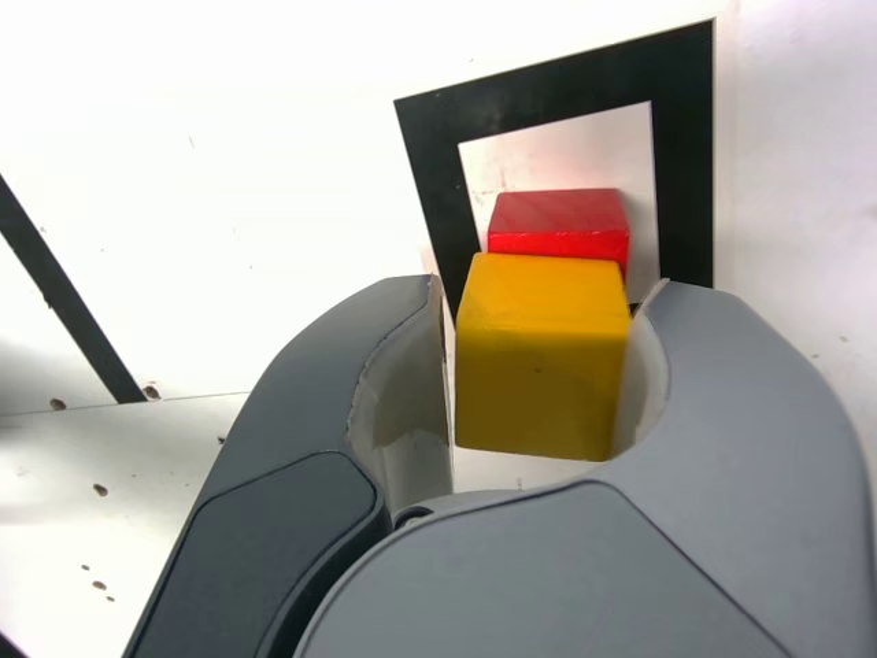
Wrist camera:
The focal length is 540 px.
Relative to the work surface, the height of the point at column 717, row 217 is 0 mm.
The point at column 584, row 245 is 43 mm above the work surface.
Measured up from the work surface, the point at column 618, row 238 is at 42 mm.
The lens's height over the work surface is 185 mm.
